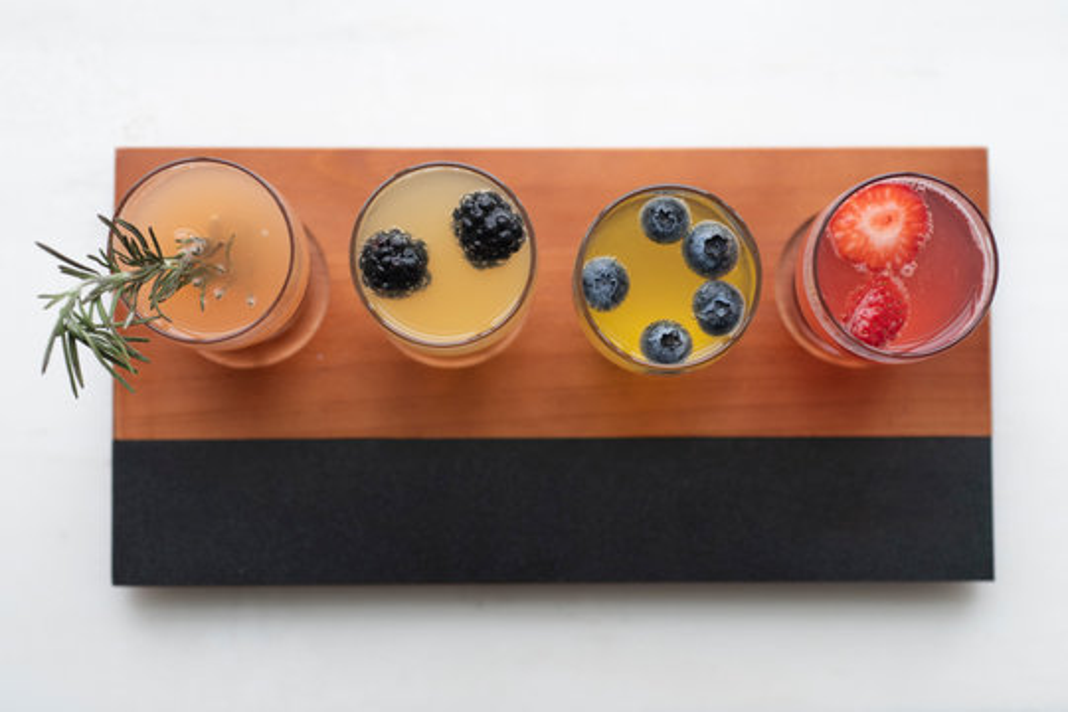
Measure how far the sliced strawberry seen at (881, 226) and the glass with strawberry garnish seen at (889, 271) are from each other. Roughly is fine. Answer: Around 16 mm, point to point.
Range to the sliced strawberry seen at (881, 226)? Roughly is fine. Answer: Around 334 mm.
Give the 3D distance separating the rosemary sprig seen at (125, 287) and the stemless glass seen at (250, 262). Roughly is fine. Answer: Just about 40 mm.
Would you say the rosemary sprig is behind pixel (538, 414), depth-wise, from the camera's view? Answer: no
